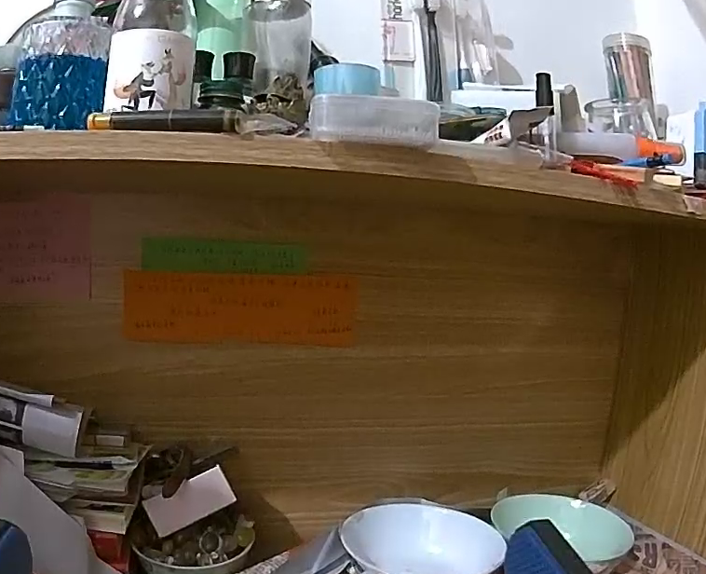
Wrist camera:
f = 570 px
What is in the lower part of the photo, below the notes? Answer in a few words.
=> Bowls, stacked papers or books, small clutter
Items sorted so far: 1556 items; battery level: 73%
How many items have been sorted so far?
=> So far, 1556 items have been sorted.
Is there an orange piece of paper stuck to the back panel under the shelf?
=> Yes, there is.
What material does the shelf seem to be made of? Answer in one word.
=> Wood
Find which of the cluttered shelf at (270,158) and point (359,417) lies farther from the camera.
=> point (359,417)
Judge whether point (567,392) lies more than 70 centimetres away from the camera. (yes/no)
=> No
